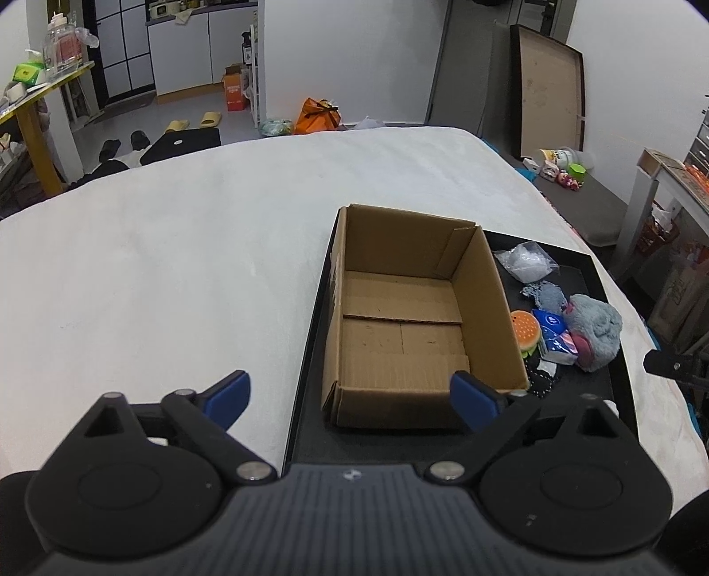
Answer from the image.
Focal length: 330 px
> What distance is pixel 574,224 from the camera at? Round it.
22 inches
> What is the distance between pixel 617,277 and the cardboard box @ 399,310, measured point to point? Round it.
28 inches
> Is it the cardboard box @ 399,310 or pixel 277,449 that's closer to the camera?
pixel 277,449
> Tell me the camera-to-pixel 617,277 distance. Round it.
25 inches
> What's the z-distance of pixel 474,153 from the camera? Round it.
25 inches
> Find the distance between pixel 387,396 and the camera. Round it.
8 inches
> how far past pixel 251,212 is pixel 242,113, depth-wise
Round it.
50 inches
